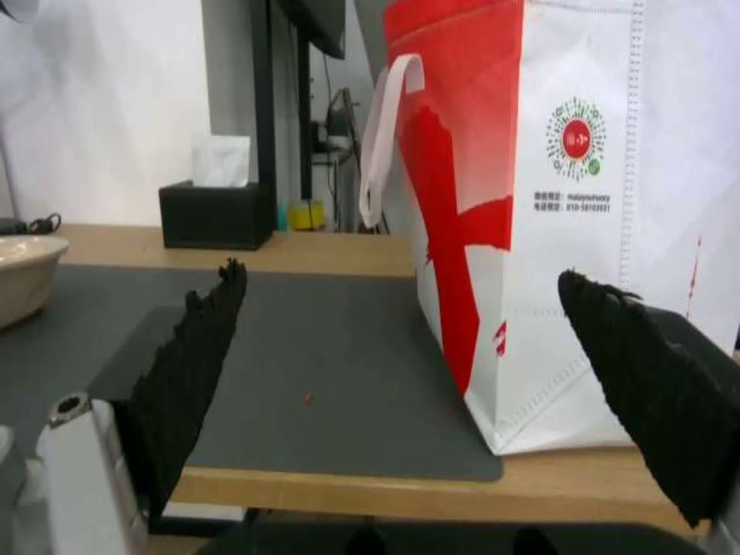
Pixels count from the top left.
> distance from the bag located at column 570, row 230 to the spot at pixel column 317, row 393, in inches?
10.4
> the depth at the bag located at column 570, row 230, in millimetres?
286
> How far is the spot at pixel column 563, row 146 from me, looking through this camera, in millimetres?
278
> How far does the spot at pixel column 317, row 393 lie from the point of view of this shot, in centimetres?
39.5
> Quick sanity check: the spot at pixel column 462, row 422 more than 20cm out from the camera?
yep
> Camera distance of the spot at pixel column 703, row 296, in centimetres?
29.9
